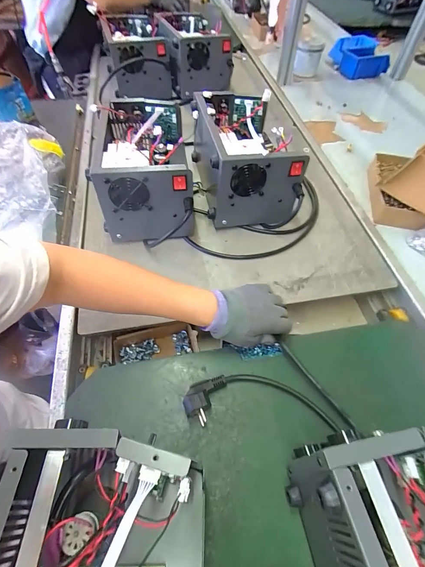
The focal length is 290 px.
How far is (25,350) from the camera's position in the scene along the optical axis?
0.87 m

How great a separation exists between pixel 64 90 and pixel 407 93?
1.17 m

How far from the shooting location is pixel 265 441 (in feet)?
1.33

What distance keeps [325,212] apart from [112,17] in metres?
0.95

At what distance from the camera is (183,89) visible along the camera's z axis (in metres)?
0.94

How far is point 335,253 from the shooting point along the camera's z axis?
1.991ft

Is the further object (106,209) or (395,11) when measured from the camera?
(395,11)

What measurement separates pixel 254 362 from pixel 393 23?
6.455ft

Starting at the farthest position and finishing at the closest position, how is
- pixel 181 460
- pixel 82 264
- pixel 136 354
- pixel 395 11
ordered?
pixel 395 11, pixel 136 354, pixel 82 264, pixel 181 460

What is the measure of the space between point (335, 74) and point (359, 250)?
0.91m

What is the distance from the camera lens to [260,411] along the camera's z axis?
427 millimetres

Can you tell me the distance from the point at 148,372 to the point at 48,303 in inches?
6.91

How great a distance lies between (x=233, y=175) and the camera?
53.3 centimetres

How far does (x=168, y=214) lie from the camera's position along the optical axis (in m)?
0.57

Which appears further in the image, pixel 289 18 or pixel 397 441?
pixel 289 18

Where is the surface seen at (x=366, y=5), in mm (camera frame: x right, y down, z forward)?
(802, -1443, 1499)

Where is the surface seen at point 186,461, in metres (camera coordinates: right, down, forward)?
(-0.023, 0.153, 0.255)

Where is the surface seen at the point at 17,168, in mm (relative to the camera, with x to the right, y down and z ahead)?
(-371, -220, 561)

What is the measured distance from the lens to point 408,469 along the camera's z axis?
11.25 inches

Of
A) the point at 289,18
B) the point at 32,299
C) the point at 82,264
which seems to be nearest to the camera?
the point at 32,299

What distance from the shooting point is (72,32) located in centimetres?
113.6

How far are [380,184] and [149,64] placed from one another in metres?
0.74
